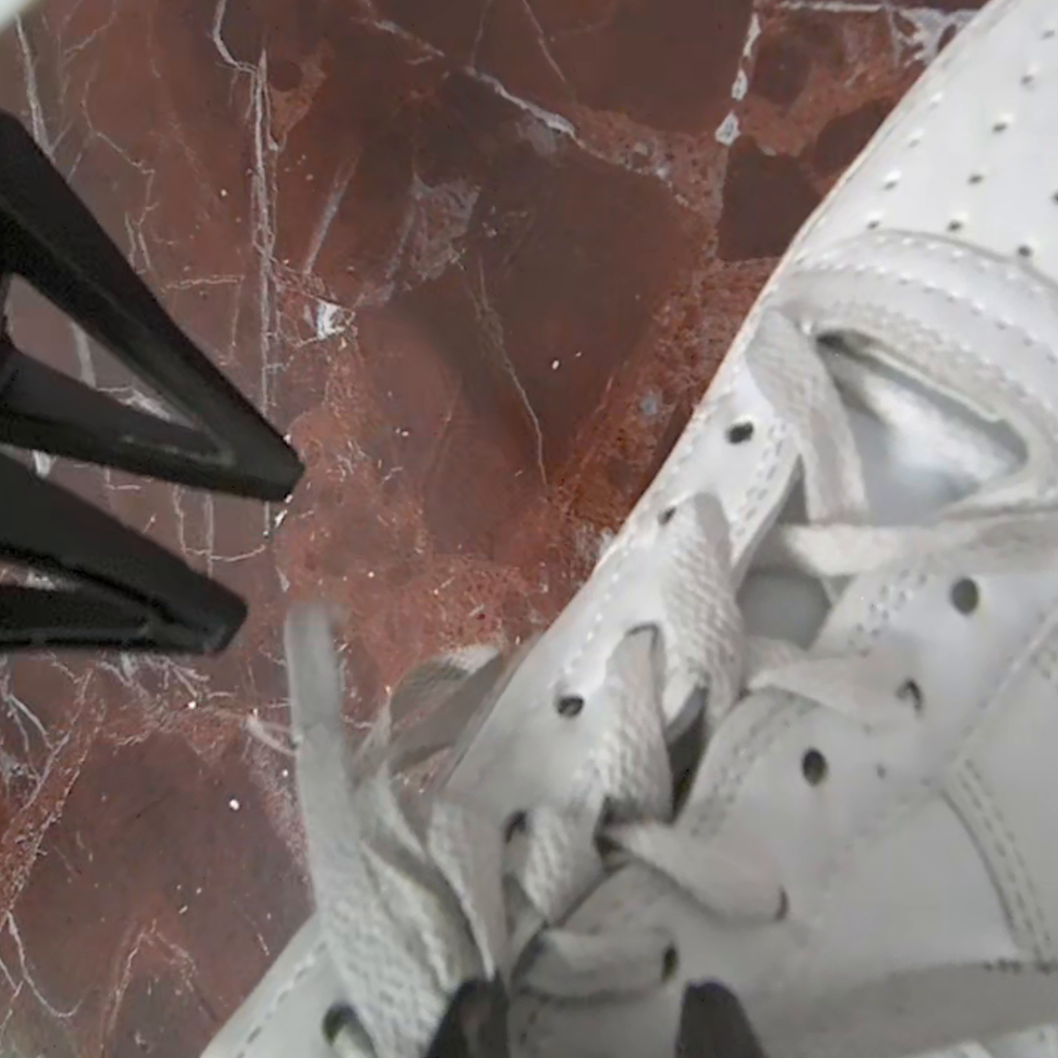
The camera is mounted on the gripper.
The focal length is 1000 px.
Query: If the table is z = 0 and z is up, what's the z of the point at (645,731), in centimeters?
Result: 8.9
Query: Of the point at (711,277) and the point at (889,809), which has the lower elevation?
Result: point at (711,277)
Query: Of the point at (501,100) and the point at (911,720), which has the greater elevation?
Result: point at (911,720)
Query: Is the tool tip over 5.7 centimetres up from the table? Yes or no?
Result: yes
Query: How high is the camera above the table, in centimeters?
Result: 19.1
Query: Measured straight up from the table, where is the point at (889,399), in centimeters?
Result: 6.9
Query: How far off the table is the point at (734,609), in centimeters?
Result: 8.1
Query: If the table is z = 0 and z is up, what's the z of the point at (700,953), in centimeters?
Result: 8.6
